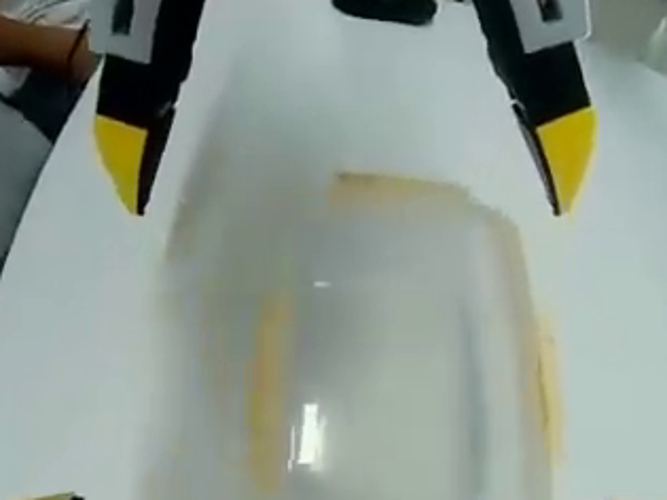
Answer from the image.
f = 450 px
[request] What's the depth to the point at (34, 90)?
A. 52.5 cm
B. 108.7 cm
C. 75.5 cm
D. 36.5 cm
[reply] A. 52.5 cm
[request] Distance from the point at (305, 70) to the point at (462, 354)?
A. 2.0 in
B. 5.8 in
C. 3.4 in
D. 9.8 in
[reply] D. 9.8 in
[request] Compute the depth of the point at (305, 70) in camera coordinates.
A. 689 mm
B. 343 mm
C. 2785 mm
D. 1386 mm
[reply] B. 343 mm
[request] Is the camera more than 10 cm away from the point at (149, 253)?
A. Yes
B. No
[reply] A. Yes
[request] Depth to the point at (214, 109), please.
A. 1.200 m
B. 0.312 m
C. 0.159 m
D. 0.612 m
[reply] B. 0.312 m
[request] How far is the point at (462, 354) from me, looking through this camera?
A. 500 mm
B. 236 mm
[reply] B. 236 mm
